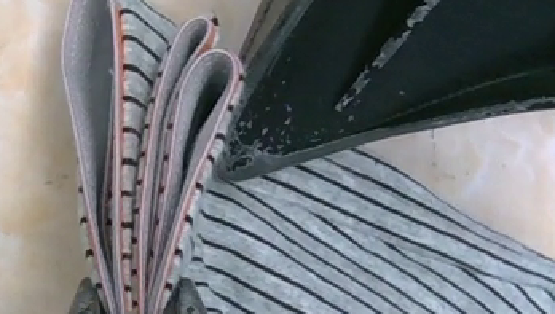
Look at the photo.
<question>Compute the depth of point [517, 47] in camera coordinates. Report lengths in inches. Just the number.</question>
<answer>5.7</answer>
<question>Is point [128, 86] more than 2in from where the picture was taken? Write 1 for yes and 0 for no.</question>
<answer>1</answer>
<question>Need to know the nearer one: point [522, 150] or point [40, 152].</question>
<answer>point [40, 152]</answer>
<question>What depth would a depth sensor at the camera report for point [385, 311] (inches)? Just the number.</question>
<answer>8.9</answer>
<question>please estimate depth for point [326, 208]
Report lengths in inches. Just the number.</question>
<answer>8.1</answer>
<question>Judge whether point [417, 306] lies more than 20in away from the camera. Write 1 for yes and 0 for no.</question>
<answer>0</answer>
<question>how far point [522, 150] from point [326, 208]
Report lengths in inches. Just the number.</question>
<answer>4.3</answer>
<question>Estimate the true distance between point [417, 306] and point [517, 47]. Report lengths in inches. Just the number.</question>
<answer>4.6</answer>
